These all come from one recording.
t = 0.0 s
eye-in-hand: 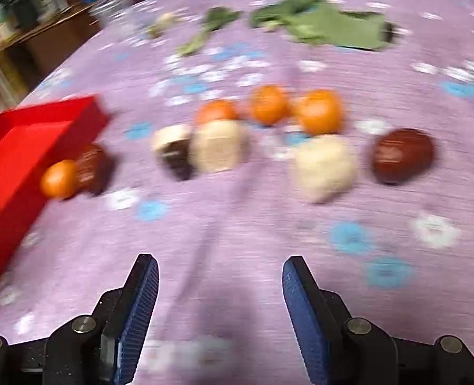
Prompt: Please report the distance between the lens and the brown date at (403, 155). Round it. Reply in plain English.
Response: Measured from the camera, the brown date at (403, 155) is 17 cm away.

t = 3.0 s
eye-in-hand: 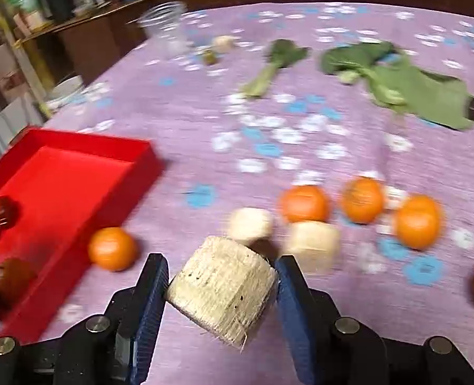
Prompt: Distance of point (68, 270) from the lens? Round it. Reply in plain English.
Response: The depth of point (68, 270) is 21 cm.

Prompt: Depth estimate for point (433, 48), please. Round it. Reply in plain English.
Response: Point (433, 48) sits 38 cm from the camera.

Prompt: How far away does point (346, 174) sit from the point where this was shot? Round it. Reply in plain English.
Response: Point (346, 174) sits 25 cm from the camera.

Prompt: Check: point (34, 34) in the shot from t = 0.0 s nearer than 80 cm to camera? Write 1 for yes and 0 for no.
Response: 0

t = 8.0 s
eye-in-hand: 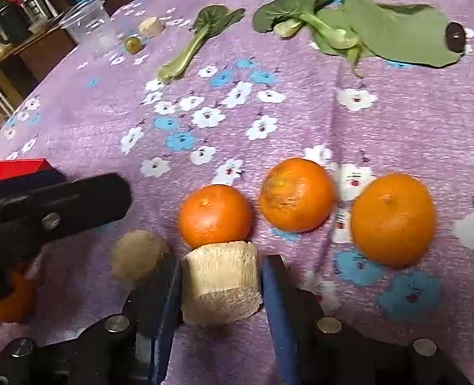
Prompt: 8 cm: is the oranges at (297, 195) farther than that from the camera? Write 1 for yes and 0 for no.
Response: 1

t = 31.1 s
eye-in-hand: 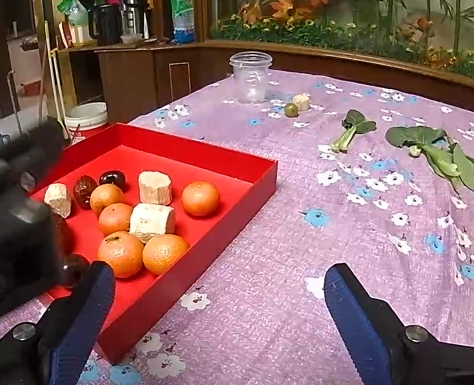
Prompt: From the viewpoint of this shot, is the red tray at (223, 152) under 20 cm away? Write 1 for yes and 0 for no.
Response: 0

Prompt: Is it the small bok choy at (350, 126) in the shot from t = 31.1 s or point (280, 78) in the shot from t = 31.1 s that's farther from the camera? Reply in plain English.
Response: Ranking the small bok choy at (350, 126) in the shot from t = 31.1 s and point (280, 78) in the shot from t = 31.1 s by depth, the farther comes out as point (280, 78) in the shot from t = 31.1 s.

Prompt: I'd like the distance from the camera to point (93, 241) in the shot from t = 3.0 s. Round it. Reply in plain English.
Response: Relative to the camera, point (93, 241) in the shot from t = 3.0 s sits at a depth of 22 cm.

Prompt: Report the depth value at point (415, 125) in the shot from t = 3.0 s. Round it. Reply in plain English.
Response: Looking through the camera, point (415, 125) in the shot from t = 3.0 s is about 27 cm away.

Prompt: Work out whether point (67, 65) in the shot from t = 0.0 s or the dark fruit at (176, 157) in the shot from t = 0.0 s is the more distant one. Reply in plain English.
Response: Of the pair point (67, 65) in the shot from t = 0.0 s and the dark fruit at (176, 157) in the shot from t = 0.0 s, the one farther out is point (67, 65) in the shot from t = 0.0 s.

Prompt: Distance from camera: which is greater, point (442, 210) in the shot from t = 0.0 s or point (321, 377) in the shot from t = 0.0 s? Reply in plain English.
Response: Between point (442, 210) in the shot from t = 0.0 s and point (321, 377) in the shot from t = 0.0 s, the more distant from the lens is point (442, 210) in the shot from t = 0.0 s.

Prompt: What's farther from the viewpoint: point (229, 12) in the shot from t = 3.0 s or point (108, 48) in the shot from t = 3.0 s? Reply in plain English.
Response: Of the two, point (229, 12) in the shot from t = 3.0 s and point (108, 48) in the shot from t = 3.0 s, the farther is point (108, 48) in the shot from t = 3.0 s.

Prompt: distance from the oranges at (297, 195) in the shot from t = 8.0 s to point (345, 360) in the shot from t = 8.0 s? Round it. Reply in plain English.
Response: The 3D distance between the oranges at (297, 195) in the shot from t = 8.0 s and point (345, 360) in the shot from t = 8.0 s comes to 7 cm.

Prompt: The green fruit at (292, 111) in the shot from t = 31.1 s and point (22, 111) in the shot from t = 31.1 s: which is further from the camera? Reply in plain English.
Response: Given the green fruit at (292, 111) in the shot from t = 31.1 s and point (22, 111) in the shot from t = 31.1 s, the farther one from the lens is point (22, 111) in the shot from t = 31.1 s.

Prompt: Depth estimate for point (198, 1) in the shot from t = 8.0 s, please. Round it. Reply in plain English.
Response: Looking through the camera, point (198, 1) in the shot from t = 8.0 s is about 44 cm away.

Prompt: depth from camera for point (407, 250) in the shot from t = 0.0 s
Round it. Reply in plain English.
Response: The range from the camera to point (407, 250) in the shot from t = 0.0 s is 16 cm.

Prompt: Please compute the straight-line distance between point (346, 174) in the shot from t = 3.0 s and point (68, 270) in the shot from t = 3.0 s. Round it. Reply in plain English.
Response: The direct distance between point (346, 174) in the shot from t = 3.0 s and point (68, 270) in the shot from t = 3.0 s works out to 23 cm.

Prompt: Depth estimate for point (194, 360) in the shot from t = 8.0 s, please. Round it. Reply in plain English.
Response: The camera depth at point (194, 360) in the shot from t = 8.0 s is 12 cm.

